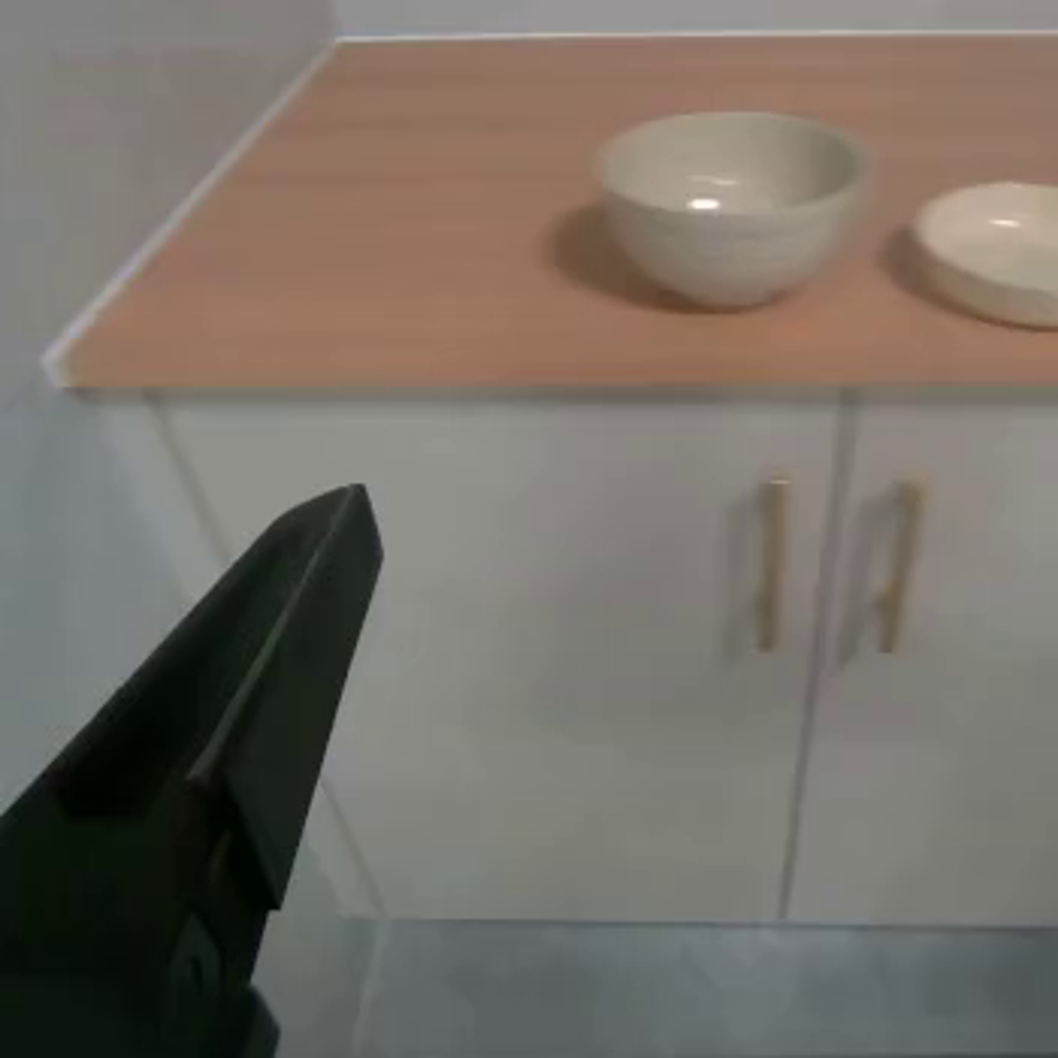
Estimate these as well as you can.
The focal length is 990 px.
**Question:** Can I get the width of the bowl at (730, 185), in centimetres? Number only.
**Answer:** 12.0

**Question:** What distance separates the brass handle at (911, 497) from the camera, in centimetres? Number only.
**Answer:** 56.1

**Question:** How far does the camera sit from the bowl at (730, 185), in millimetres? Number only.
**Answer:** 566

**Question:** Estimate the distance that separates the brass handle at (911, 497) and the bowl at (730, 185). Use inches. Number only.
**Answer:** 8.2

